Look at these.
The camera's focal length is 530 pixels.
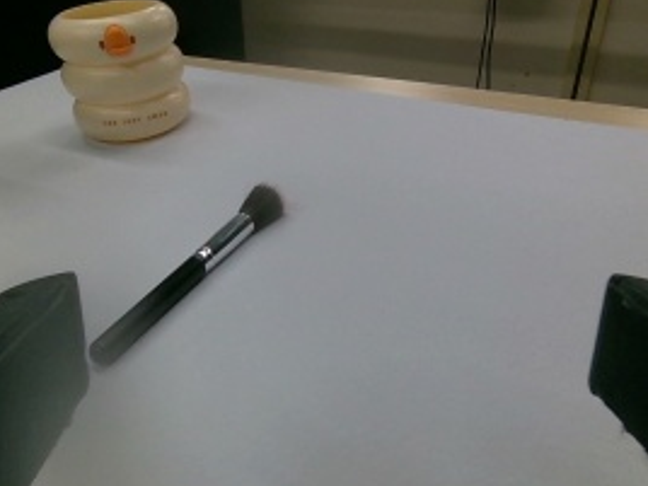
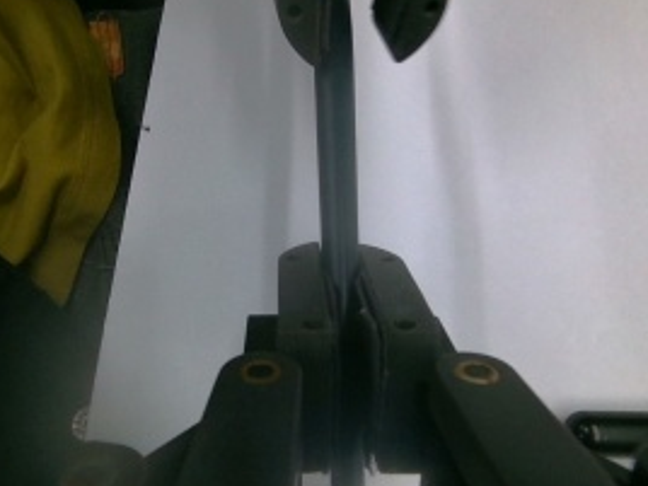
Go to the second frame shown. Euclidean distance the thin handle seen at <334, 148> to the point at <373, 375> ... 3.9 centimetres.
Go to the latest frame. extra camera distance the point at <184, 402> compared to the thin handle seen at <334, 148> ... 5.7 centimetres.
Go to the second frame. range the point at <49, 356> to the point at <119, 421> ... 10.5 centimetres.
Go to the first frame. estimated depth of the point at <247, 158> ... 39.7 centimetres.
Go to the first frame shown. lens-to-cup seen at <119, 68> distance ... 40.0 centimetres.
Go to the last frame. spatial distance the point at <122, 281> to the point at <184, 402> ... 4.2 centimetres.
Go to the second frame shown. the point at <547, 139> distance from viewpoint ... 17.1 centimetres.
